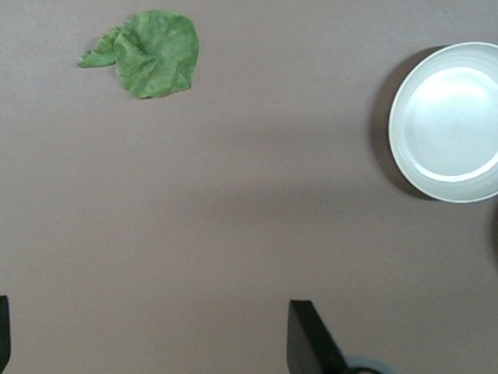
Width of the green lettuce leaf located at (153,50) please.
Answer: 11.1cm or so.
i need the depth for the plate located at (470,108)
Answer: 59.0cm or so.
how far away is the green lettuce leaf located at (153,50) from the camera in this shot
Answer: About 56.7cm from the camera.
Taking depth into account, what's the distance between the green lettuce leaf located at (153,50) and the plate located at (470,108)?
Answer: Roughly 40.4cm.
